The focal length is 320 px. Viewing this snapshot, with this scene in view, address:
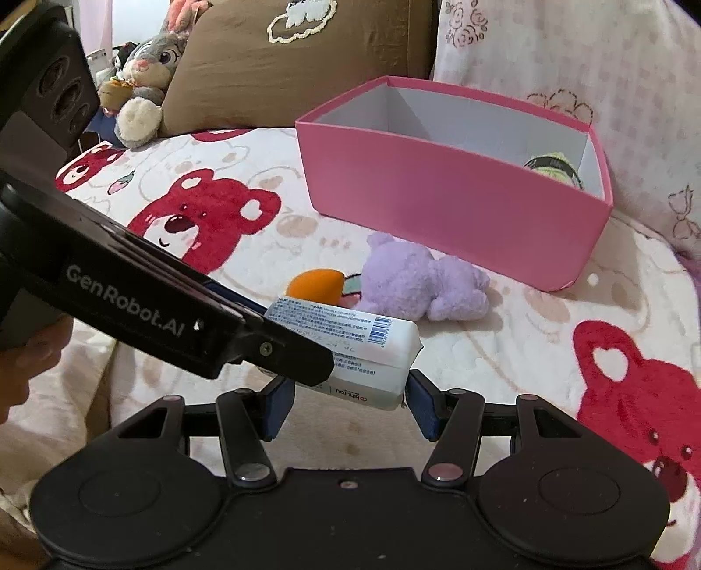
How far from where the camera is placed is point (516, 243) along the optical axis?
0.774 ft

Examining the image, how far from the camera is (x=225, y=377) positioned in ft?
0.74

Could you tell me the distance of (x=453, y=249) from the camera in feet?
0.92

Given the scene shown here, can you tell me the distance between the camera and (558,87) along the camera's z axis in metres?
0.26

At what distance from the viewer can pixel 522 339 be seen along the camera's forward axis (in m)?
0.23

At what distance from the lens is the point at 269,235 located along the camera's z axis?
32.8 centimetres

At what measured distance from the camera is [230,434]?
70 millimetres

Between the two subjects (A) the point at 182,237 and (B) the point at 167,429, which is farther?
(A) the point at 182,237

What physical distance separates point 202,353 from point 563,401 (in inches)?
8.79

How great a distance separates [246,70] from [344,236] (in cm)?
40.9

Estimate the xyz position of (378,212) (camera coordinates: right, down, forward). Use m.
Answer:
(0.026, -0.089, 0.294)

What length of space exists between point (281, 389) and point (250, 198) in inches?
12.85

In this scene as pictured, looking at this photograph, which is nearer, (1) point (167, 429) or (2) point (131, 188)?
(1) point (167, 429)

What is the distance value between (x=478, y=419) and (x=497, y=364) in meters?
0.16

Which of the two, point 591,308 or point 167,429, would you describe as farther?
point 591,308

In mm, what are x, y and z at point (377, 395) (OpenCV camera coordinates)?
(10, 33, 121)

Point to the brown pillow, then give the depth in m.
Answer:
(285,66), 0.410 m

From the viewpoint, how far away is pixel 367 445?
18.9 cm
